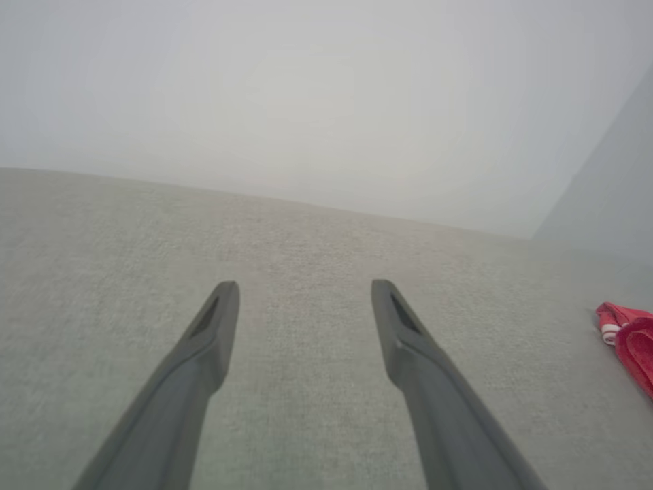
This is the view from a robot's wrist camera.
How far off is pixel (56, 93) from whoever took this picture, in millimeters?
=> Its depth is about 454 millimeters.
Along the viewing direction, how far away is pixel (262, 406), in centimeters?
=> It's roughly 17.0 centimeters from the lens.
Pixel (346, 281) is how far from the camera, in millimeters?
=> That's 274 millimeters.
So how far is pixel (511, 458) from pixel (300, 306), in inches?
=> Around 7.4 inches.
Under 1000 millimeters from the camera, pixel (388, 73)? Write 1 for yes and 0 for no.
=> 1
